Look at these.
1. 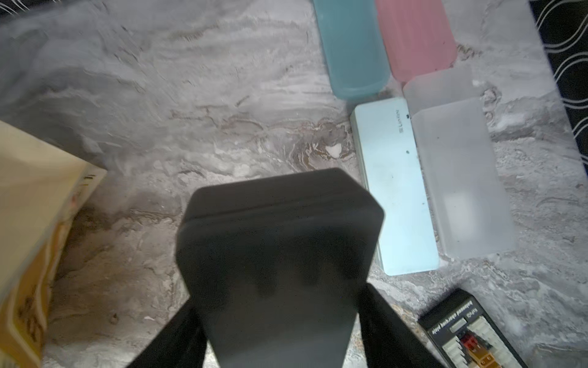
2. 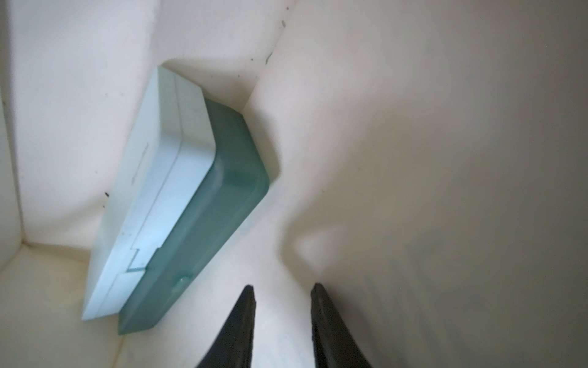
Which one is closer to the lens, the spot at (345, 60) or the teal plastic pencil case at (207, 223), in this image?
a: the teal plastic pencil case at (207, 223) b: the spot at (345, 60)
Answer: b
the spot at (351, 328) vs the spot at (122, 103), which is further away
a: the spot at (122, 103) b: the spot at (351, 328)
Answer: a
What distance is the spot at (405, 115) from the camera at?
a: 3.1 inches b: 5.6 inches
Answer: a
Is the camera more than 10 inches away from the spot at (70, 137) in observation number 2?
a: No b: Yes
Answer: a
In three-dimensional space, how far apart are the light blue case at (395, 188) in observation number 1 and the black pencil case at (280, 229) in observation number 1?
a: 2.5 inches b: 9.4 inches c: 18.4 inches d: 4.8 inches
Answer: b
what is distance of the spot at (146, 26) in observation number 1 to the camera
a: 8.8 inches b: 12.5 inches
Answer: b
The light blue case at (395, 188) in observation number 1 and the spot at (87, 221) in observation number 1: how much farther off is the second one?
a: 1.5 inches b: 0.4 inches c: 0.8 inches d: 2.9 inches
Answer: a
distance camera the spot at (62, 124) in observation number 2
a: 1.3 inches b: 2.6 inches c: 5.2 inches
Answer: c
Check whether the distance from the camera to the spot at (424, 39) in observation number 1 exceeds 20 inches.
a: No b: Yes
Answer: a
